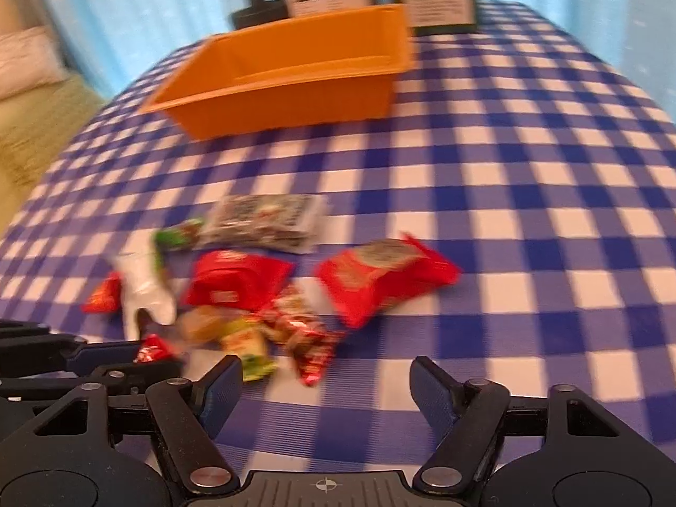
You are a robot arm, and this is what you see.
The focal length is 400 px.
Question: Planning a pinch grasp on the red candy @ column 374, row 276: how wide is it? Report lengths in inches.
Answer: Just about 1.4 inches.

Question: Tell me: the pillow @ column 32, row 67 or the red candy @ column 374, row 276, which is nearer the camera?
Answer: Closer: the red candy

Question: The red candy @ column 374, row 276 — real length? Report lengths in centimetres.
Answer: I'd guess 6.3 centimetres.

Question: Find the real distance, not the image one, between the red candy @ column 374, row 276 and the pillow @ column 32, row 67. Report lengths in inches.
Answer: My estimate is 60.7 inches.

